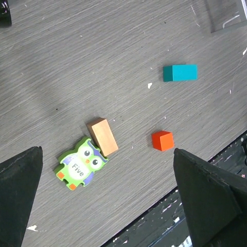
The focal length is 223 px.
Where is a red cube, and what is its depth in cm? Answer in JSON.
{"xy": [162, 140], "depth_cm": 35.7}
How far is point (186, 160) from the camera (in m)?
0.12
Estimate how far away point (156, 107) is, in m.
0.37
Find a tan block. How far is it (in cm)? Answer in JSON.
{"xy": [102, 136], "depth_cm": 31.6}
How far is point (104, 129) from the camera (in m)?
0.32
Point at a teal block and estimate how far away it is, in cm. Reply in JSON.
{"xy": [180, 72], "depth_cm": 35.3}
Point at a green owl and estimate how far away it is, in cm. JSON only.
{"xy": [79, 163], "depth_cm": 31.5}
